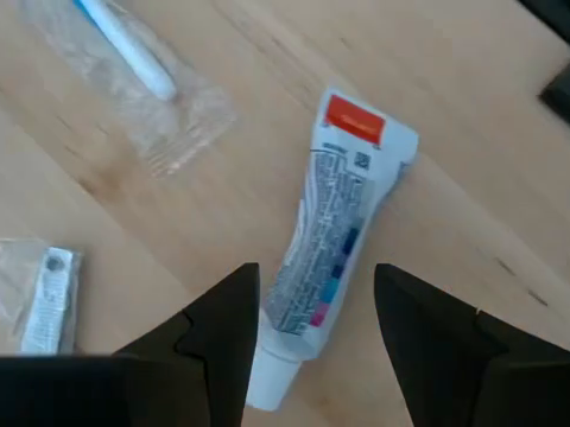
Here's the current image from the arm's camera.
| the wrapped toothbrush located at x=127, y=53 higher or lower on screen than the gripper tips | higher |
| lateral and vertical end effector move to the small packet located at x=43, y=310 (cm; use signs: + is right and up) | -10, -3 |
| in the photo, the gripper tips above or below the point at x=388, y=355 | above |
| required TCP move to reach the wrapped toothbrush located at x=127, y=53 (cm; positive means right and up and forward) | -7, 6, 5 |
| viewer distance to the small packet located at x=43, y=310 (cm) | 14 |
